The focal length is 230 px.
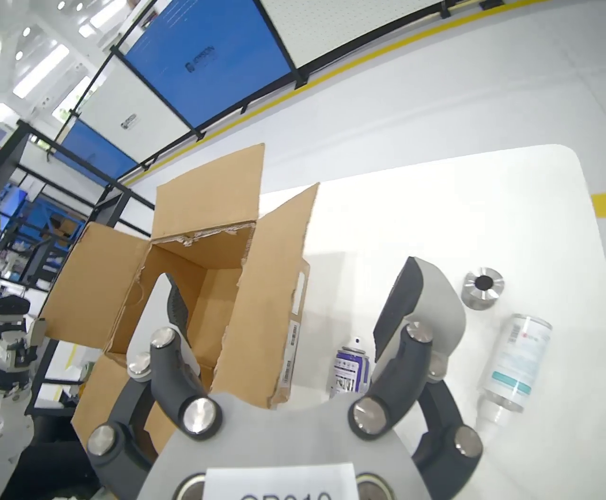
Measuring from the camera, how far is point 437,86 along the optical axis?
4.271 feet

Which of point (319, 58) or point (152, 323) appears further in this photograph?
point (319, 58)

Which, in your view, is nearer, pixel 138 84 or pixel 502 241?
pixel 502 241

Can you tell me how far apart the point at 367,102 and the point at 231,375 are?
184.3 centimetres

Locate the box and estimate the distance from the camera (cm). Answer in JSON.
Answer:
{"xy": [290, 293], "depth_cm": 18.7}

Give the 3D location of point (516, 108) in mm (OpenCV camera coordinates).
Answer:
(1058, -683, 1000)

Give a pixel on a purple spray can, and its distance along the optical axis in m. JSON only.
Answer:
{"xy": [350, 366], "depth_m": 0.298}

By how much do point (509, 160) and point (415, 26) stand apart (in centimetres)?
210.8

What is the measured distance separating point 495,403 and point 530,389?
0.034 metres

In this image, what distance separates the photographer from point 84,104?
2602 mm

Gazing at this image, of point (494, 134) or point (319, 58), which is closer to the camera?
point (494, 134)

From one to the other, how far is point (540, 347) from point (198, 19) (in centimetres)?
274.0

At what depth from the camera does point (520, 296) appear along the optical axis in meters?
0.265

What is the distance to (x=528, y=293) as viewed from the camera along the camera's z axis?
26.2cm

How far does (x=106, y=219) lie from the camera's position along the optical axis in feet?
2.747

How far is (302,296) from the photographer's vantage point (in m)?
0.418

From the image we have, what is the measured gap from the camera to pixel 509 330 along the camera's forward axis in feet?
0.776

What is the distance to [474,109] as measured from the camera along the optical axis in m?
1.114

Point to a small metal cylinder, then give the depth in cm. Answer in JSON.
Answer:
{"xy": [482, 288], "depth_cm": 24.7}

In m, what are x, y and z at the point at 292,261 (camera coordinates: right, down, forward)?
(-0.004, 0.011, 0.203)
